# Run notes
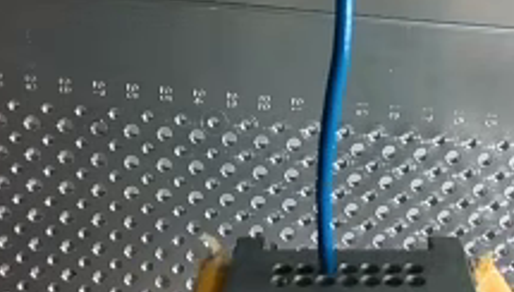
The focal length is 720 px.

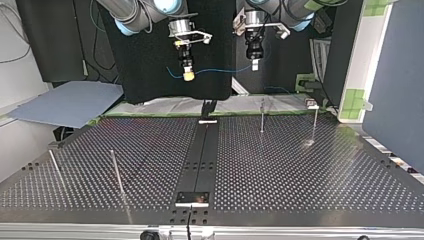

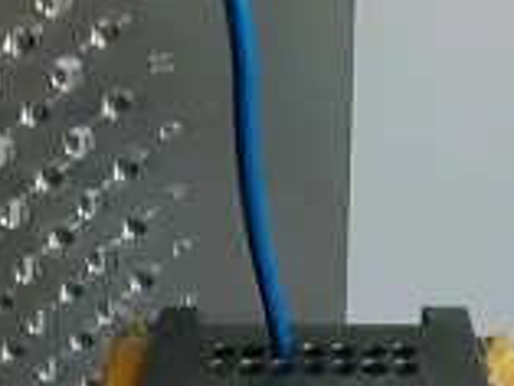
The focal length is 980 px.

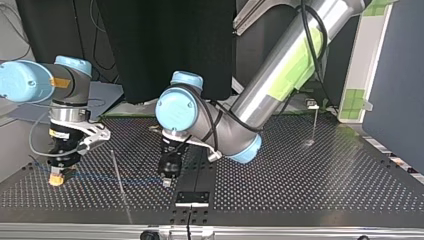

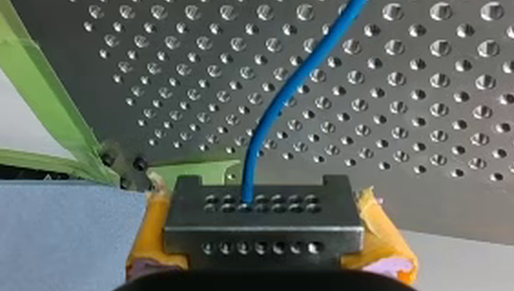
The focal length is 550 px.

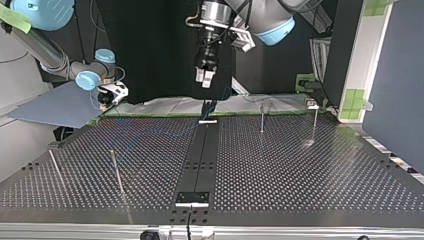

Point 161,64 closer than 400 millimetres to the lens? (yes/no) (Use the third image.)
yes

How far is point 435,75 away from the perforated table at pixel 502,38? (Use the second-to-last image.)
About 36 millimetres.

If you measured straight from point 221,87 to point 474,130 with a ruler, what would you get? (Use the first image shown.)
Just about 158 millimetres.

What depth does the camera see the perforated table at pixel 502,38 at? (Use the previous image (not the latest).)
Estimated at 240 millimetres.

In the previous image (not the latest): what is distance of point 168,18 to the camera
It's roughly 291 millimetres from the lens.

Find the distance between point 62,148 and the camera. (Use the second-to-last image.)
Around 444 millimetres.

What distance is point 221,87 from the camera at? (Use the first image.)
Somewhere near 443 millimetres.

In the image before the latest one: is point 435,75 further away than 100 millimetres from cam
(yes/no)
yes

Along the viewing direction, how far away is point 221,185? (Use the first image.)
Approximately 459 millimetres.

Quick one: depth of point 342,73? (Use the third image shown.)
About 256 millimetres.

